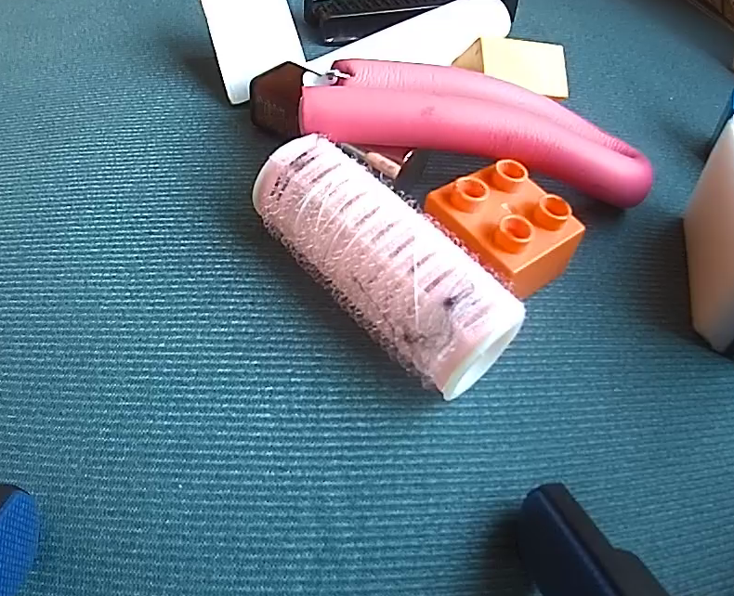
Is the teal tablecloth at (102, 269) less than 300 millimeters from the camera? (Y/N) Y.
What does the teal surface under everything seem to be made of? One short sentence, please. It seems to be made of a ribbed woven fabric.
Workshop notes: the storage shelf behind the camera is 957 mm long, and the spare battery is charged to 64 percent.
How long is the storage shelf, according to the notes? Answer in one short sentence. The storage shelf is 957 mm long.
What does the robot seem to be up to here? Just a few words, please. Picking up small household objects
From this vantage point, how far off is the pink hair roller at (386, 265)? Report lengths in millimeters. Roughly 120 millimeters.
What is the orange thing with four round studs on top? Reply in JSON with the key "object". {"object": "toy building brick"}
